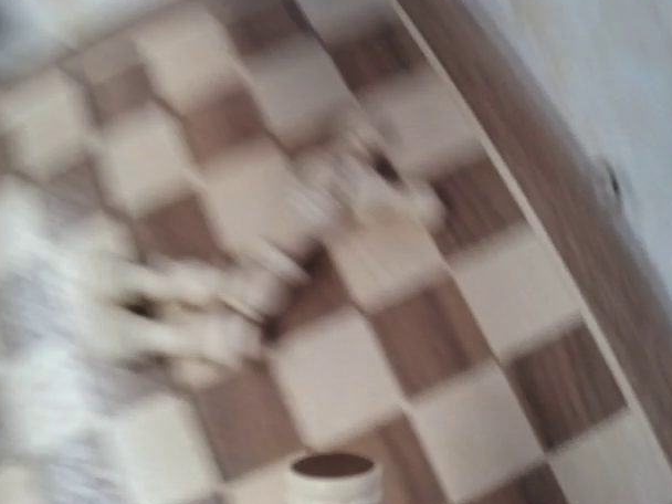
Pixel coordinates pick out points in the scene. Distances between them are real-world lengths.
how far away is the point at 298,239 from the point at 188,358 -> About 1.9 inches
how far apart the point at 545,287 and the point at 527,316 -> About 0.4 inches
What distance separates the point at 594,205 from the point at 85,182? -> About 6.7 inches
